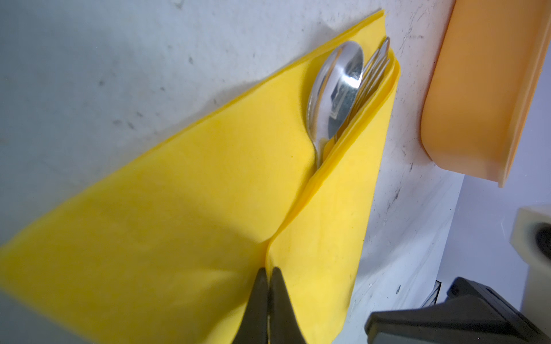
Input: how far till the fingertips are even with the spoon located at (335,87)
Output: Looking down the gripper's axis, the fingertips are behind the spoon located at (335,87) by 0.030 meters.
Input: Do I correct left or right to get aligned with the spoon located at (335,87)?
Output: The spoon located at (335,87) is positioned to the gripper's right.
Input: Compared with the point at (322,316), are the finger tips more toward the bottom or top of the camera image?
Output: The finger tips are nearer the top of the camera image than the point at (322,316).
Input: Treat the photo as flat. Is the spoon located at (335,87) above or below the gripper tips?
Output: In the photo, the spoon located at (335,87) is above the gripper tips.
